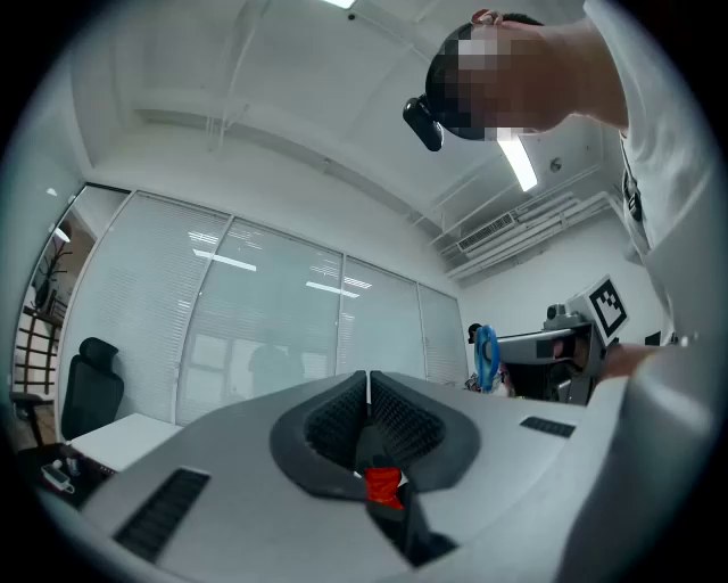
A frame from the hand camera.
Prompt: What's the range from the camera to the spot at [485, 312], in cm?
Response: 229.1

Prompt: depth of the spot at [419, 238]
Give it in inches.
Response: 100.5

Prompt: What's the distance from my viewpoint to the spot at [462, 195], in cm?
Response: 198.4

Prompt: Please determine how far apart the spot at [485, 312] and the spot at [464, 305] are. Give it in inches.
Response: 14.0

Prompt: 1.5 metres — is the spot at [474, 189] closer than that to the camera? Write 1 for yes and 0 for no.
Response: 0

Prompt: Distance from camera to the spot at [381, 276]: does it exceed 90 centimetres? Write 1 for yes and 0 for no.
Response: 1

